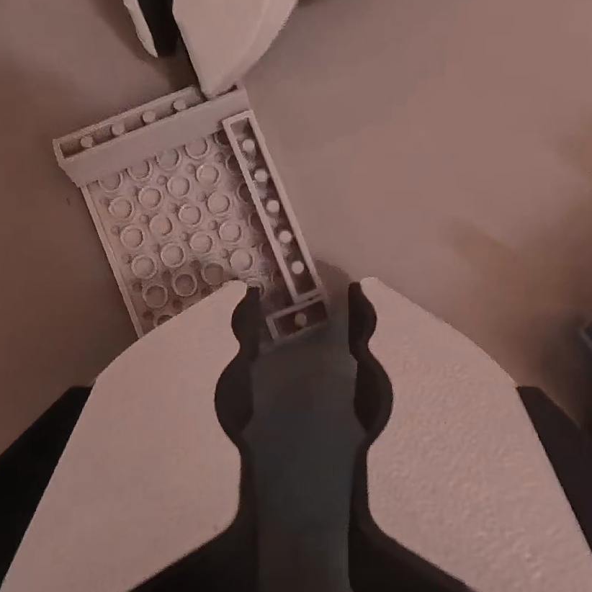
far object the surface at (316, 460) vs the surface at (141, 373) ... the surface at (316, 460)
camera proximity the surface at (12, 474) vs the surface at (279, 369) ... the surface at (12, 474)
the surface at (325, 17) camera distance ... 16 cm
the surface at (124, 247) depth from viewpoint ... 15 cm
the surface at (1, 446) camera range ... 15 cm
